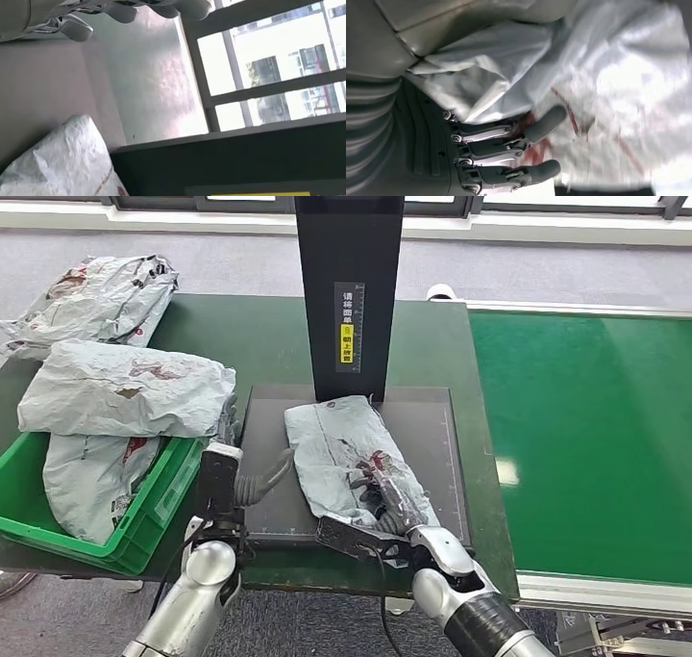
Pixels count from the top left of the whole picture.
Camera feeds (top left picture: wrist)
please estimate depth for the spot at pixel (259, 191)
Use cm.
31.6 centimeters
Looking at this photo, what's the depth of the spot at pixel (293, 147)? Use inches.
11.7 inches
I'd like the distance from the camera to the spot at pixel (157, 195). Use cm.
37.0 centimeters
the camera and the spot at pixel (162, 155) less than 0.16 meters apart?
No
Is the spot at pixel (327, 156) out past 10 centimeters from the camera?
Yes
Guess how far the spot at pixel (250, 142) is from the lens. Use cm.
31.3 centimeters
